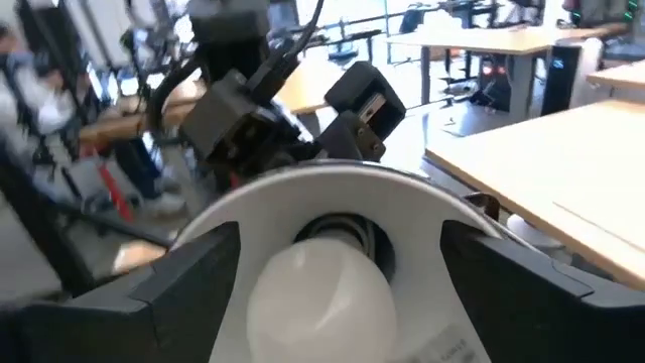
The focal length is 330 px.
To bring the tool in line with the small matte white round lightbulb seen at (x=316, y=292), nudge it left.
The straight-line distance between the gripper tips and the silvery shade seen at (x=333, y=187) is 2 cm.
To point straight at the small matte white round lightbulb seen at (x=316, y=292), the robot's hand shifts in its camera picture down.
